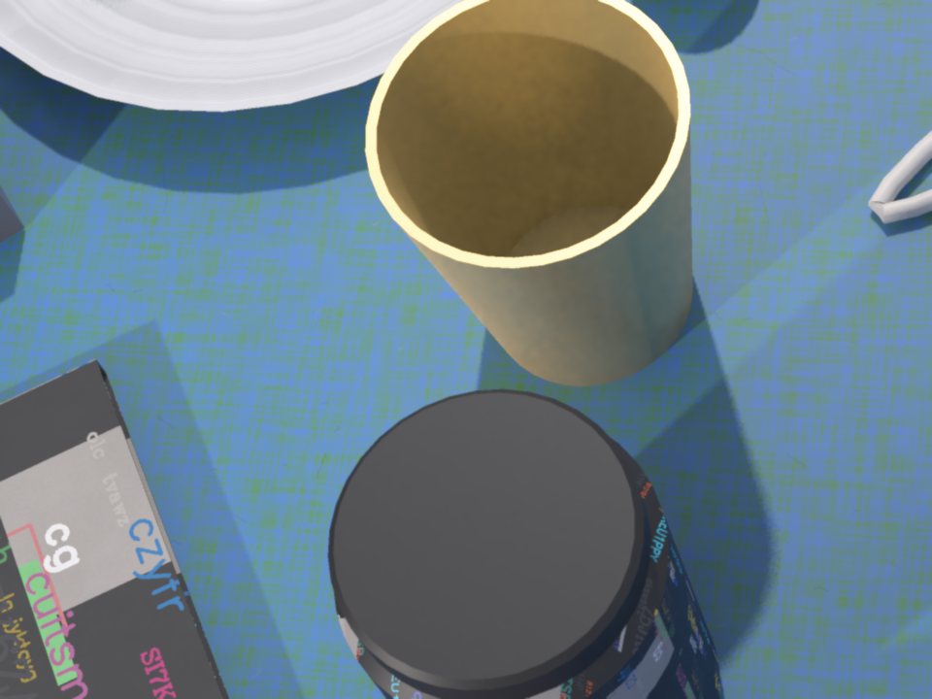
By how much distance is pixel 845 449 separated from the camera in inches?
30.45

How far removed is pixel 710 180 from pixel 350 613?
0.784 ft

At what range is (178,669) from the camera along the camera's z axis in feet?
2.549

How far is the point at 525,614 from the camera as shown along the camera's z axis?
63.5 centimetres

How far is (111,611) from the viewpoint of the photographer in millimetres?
790

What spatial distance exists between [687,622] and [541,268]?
0.103 m

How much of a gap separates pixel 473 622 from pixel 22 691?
204mm

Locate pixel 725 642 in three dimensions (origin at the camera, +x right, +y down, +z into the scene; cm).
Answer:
(7.5, 8.5, 75.5)

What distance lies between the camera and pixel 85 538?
80.3cm

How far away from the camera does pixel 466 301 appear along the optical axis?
2.490ft

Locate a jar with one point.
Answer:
(513, 561)

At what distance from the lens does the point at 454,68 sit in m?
0.758

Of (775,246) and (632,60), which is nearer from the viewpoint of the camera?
(632,60)

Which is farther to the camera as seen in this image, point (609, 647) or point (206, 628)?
point (206, 628)

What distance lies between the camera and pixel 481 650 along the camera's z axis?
2.078ft

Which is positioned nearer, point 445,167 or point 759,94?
point 445,167

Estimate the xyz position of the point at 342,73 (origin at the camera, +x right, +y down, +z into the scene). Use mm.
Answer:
(-40, -90, 845)

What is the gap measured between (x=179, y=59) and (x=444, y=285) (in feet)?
0.409
